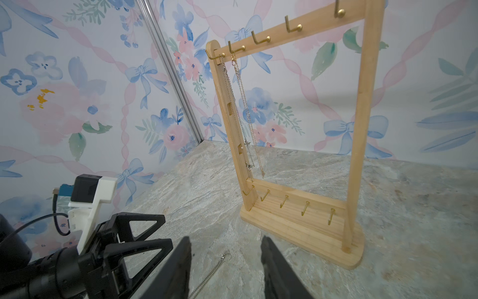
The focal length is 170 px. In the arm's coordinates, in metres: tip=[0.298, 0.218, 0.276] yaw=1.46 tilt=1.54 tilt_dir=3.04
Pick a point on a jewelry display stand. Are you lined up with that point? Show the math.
Jewelry display stand: pixel (312, 220)
Spot straight below the gripper: below the image
Offset right in the image: about 0.112 m
Offset up in the image: about 0.191 m
Image right, in the arm's axes = (cos(yaw), sin(yaw)) = (cos(1.46), sin(1.46)) = (0.111, 0.994)
Image up, in the arm's axes = (-sin(yaw), cos(yaw)) = (-0.994, 0.111)
Move = offset right * image right + offset up * image up = 0.112 * (0.111, 0.994) + 0.191 * (-0.994, 0.111) = (-0.177, 0.133) m
New position = tip + move = (0.298, 0.218) + (-0.177, 0.133) = (0.121, 0.351) m
Length of the move = sqrt((-0.177)^2 + 0.133^2) = 0.221 m
Lined up (within 0.02 m)? 0.221 >= 0.02, so no
